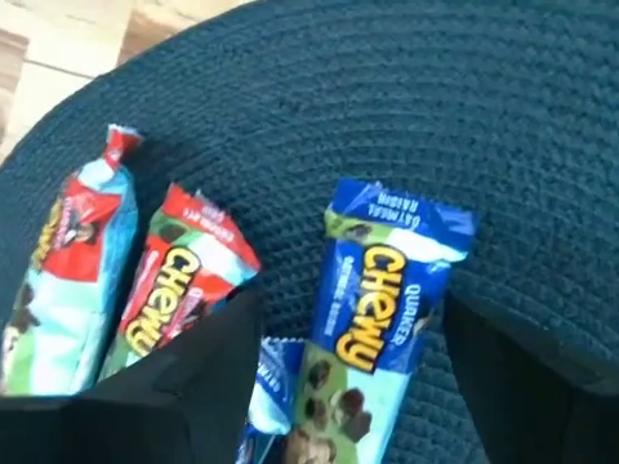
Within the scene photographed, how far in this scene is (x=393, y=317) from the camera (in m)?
0.11

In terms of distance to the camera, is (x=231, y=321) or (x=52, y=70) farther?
(x=52, y=70)

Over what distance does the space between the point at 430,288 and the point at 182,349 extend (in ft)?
0.22

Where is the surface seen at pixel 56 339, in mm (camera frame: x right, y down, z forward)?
(-85, 36, 140)

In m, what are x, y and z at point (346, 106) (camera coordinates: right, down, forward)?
(0.012, -0.041, 0.138)

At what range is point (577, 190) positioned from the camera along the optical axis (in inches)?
4.81

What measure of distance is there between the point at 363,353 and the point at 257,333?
0.109 feet

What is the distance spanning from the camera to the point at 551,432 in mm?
64

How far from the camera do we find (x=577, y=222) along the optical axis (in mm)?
122

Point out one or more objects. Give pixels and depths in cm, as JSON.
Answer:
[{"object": "red Chewy bar", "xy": [172, 303], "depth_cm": 13.0}, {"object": "red-and-pale-blue bar", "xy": [68, 276], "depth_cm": 13.8}, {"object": "blue Chewy bar", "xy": [378, 309], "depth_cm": 11.3}]

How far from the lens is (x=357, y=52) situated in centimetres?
13.6

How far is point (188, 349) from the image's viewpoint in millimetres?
71

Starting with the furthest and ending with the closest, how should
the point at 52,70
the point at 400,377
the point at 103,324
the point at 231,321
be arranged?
the point at 52,70 → the point at 103,324 → the point at 400,377 → the point at 231,321

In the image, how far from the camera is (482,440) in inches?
3.37

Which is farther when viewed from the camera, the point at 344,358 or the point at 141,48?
the point at 141,48

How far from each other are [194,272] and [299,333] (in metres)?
0.04

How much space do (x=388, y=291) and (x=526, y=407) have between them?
0.154 ft

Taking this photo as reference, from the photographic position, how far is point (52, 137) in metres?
0.16
